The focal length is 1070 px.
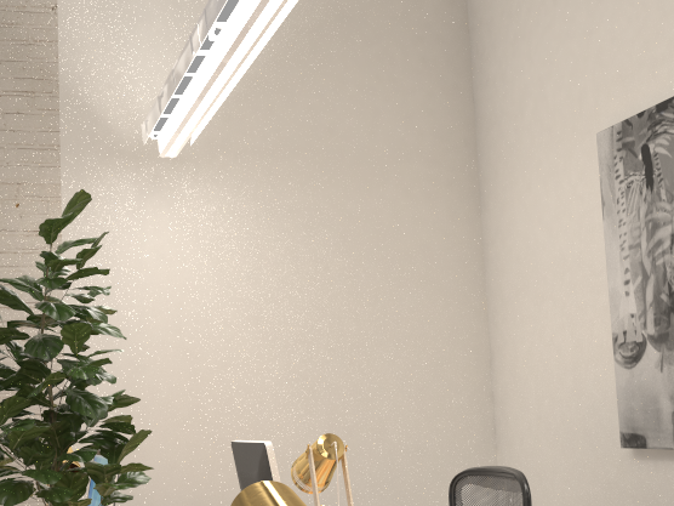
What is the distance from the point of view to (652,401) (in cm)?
385

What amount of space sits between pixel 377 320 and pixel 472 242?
2.03 ft

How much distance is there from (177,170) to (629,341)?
80.8 inches

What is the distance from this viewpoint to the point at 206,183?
4.80m

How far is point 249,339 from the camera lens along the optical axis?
4.75 metres

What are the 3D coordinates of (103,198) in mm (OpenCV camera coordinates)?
(-1019, -239, 4642)

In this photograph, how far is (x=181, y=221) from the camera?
4.74 metres

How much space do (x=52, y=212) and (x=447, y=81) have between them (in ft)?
6.55

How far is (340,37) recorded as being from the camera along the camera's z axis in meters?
5.13

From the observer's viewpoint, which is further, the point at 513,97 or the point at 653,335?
the point at 513,97

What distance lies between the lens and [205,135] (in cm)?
484

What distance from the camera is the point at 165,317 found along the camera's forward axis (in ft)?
15.2

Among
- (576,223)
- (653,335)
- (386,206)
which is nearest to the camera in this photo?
(653,335)

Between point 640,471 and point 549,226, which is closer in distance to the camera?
point 640,471

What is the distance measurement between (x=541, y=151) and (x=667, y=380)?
4.22 feet

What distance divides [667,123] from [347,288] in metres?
1.68

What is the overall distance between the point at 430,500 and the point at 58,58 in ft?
8.48

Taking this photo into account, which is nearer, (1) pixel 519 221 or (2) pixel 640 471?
(2) pixel 640 471

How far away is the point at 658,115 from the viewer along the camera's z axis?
12.6ft

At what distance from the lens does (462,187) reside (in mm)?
5203

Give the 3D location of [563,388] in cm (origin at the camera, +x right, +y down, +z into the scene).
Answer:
(93, 56, 450)

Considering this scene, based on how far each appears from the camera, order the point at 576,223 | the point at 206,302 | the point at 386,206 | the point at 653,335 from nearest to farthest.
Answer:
the point at 653,335 < the point at 576,223 < the point at 206,302 < the point at 386,206

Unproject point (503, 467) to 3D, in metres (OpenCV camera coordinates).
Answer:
(0.58, 0.75, 3.80)
